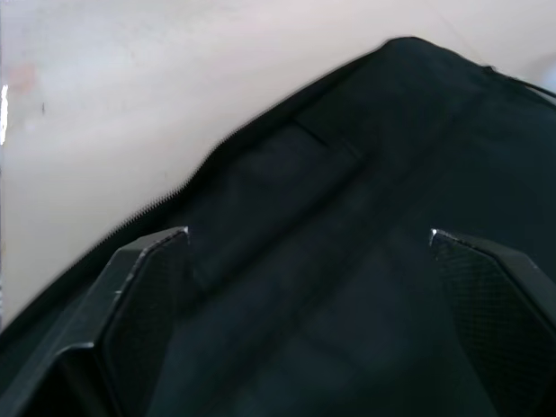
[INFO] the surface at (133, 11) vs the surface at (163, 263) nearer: The surface at (163, 263).
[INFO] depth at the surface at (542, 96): 26 cm.
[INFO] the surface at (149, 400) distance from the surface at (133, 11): 36 cm.
